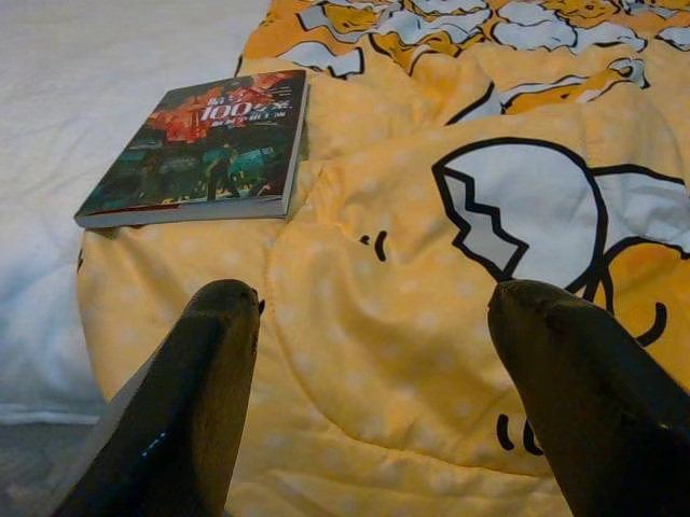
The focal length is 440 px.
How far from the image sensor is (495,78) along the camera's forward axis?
43.9 centimetres

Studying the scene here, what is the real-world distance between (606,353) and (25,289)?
0.35 meters

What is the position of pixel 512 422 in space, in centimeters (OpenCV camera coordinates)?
(8.1, 8.1, 21.3)

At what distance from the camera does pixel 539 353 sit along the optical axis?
0.08 m

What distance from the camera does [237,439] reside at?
0.282 feet

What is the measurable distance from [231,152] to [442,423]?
0.23m

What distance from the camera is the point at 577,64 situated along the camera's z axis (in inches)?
17.70

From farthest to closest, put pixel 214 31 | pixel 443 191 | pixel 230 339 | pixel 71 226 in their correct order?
1. pixel 214 31
2. pixel 71 226
3. pixel 443 191
4. pixel 230 339

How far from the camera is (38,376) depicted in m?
0.28

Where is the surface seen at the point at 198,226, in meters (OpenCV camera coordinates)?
(-0.090, -0.018, 0.271)

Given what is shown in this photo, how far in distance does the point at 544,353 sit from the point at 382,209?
0.19m

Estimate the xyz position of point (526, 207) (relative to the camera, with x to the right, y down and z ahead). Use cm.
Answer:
(10.5, -2.8, 25.3)

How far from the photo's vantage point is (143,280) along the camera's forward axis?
261 mm

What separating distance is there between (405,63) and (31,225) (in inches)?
15.23

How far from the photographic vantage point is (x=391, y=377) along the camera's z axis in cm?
22.3

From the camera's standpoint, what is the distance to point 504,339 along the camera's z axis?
0.10 metres

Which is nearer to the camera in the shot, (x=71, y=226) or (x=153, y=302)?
(x=153, y=302)

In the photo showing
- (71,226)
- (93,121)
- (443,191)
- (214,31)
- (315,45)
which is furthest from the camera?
(214,31)

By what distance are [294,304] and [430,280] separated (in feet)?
0.24

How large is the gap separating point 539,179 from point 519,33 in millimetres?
386

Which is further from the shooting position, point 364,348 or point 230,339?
point 364,348

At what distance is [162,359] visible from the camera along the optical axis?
0.07 metres

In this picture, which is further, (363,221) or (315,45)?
(315,45)
